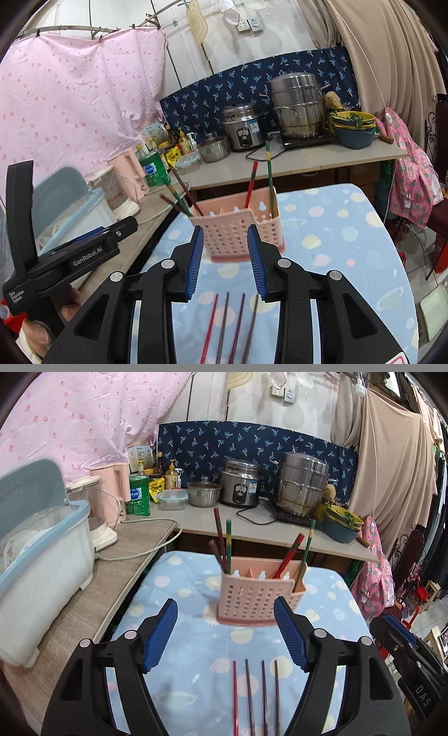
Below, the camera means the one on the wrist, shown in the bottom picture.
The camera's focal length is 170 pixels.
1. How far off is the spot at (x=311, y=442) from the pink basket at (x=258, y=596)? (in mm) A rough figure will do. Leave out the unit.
1128
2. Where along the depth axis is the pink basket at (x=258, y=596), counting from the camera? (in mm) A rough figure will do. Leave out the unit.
322
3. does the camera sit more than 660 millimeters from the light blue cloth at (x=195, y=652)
no
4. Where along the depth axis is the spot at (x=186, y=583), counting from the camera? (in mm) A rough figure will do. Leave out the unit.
470
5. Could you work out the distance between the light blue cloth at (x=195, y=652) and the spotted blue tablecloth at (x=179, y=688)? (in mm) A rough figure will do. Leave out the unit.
88
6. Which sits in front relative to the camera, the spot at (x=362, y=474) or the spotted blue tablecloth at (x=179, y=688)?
spotted blue tablecloth at (x=179, y=688)
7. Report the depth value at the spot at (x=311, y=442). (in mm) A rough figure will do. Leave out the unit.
872
